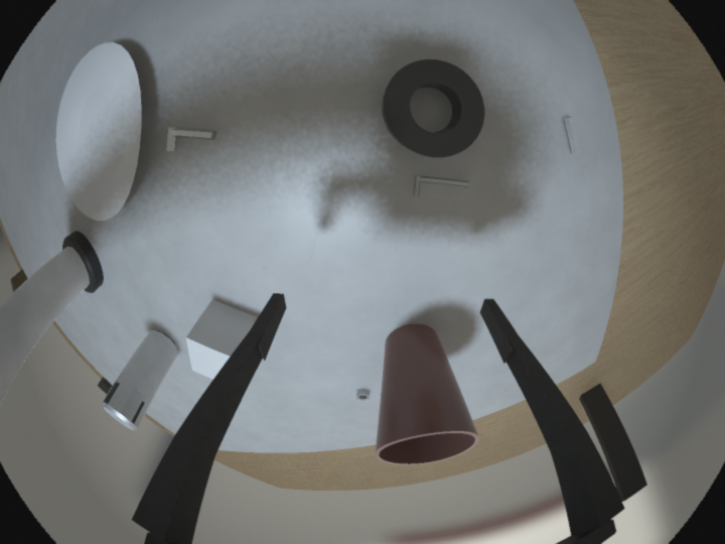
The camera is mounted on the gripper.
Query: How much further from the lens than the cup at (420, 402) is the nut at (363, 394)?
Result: approx. 13.3 cm
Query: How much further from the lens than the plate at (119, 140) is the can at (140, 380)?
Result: approx. 6.4 cm
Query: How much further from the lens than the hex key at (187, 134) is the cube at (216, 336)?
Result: approx. 5.8 cm
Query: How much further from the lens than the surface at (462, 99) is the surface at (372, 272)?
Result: approx. 8.7 cm
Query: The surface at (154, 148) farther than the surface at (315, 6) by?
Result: approx. 4.6 cm
